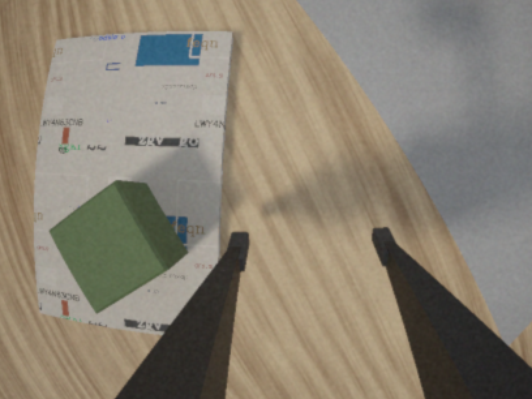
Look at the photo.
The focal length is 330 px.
What's the left-right separation from the fingertips to the cube at x=118, y=243? Tell me briefly.
Just about 85mm to the left.
If you want to line up with the book, is it a left or a right move? Answer in a sentence.
For the book, it's left.
Report the book's offset above or below the gripper's aim line in the gripper's frame. Answer in a sentence.
It's 45mm up.
is it lined up with the spot at pixel x=254, y=69 within 40mm or not
nope
how far is the spot at pixel x=217, y=3 off the gripper centerline, left or right? Tell me briefly.
Probably 57mm to the left.
How far in the gripper's pointing direction does the book lie beyond the fingertips? Tell me briefly.
32mm in the pointing direction.
